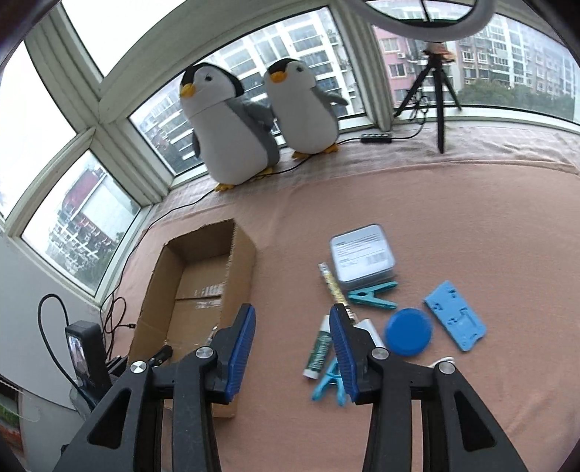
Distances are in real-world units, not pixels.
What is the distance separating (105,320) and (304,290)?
0.540 m

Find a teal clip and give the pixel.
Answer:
[370,297]

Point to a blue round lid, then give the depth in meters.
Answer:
(408, 331), 0.188 meters

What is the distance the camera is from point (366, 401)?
0.059 m

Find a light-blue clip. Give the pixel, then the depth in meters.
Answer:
(329, 382), 0.189 meters

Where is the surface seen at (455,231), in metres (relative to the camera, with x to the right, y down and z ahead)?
(0.216, -0.009, 0.241)

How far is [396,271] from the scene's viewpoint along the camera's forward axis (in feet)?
0.807

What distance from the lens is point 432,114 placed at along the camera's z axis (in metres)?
0.404

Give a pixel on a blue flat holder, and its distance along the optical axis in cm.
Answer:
(456, 315), 17.9 cm

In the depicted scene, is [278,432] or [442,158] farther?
[442,158]

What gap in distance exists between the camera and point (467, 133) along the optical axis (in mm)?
346

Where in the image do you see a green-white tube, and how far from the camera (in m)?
(318, 351), 0.212 m

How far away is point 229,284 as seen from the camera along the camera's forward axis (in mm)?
257

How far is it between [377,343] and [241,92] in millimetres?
489

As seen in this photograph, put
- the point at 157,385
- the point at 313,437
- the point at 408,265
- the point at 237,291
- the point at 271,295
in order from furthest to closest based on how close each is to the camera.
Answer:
1. the point at 271,295
2. the point at 237,291
3. the point at 408,265
4. the point at 313,437
5. the point at 157,385

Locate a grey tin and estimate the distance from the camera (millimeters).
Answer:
(362, 258), 249 millimeters

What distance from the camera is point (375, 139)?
42.5 cm

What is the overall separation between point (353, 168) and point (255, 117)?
22.4cm

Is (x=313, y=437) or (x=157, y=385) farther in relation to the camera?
(x=313, y=437)

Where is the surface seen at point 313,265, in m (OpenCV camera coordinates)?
(0.031, 0.039, 0.299)

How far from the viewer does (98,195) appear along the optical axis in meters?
0.523

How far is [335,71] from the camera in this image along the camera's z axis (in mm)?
407

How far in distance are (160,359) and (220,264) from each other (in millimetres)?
182
